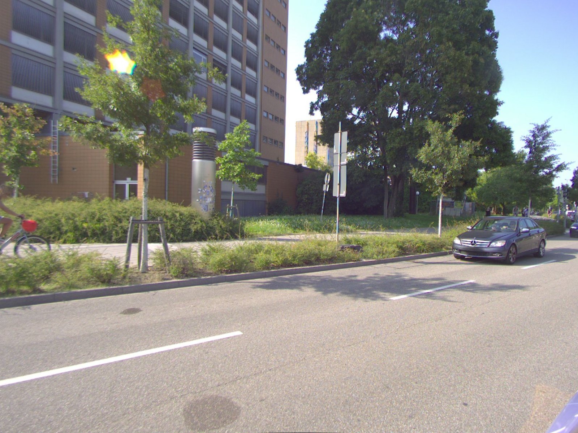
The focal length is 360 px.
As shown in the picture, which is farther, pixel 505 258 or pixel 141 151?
pixel 505 258

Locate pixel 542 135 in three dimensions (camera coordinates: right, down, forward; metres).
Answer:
(15.63, -4.81, 21.53)

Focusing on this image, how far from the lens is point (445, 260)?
36.2ft

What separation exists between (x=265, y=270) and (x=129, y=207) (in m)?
7.28

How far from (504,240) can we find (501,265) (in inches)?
35.3

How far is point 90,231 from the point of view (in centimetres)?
1224

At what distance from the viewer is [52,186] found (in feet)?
74.3

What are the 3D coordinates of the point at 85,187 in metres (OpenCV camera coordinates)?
(-12.01, -1.66, 21.64)

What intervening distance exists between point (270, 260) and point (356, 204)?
99.5 ft

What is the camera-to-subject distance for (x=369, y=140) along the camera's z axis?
25227 millimetres

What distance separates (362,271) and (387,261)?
2.14 m

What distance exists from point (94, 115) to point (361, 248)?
7762 millimetres

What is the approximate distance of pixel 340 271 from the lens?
893 cm

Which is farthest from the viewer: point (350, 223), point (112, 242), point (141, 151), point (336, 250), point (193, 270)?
point (350, 223)

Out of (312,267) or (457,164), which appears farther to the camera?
(457,164)

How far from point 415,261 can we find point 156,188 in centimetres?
1540

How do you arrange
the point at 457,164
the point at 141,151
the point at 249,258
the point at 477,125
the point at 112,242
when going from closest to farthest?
the point at 141,151 → the point at 249,258 → the point at 112,242 → the point at 457,164 → the point at 477,125

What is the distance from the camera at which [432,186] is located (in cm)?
1458

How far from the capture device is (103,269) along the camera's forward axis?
21.9 ft

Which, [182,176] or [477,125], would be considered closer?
[182,176]

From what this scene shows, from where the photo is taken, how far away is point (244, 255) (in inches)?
336

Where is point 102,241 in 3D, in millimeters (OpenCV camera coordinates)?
(-6189, 804, 12187)

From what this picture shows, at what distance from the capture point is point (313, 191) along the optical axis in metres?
33.7
